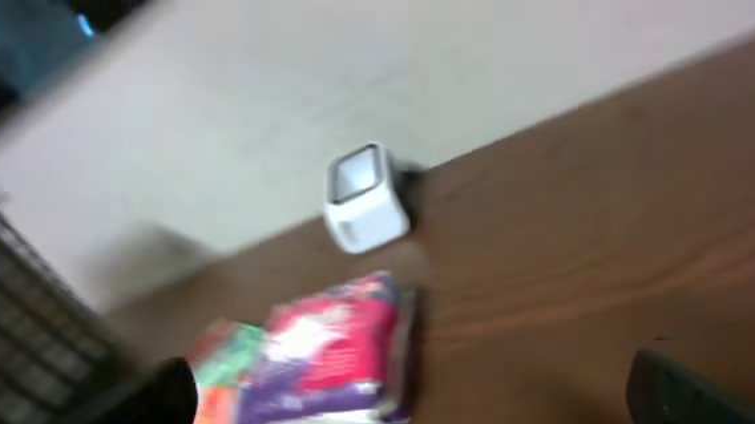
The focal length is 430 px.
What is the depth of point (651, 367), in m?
0.086
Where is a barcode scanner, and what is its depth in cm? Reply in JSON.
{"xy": [366, 200], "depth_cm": 48.9}
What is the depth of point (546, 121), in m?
0.554
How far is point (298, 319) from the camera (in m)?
0.361
